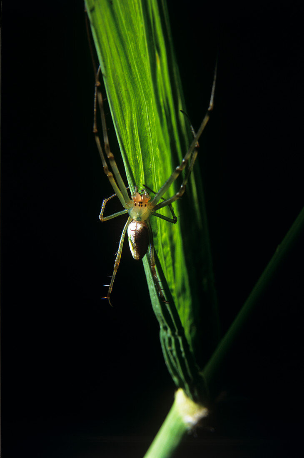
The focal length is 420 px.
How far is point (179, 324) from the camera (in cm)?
4.2
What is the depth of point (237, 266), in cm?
6.4
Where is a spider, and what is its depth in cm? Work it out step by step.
Location: (141, 197)
Endpoints: (110, 303), (216, 67)
Apparent size = sqrt((216 - 110)^2 + (303 - 67)^2) = 259 px
True size ≈ 2.9 cm
Depth = focal length * true size / apparent size = 420 * 2.9 / 259 = 4.7 cm
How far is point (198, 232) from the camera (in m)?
0.042
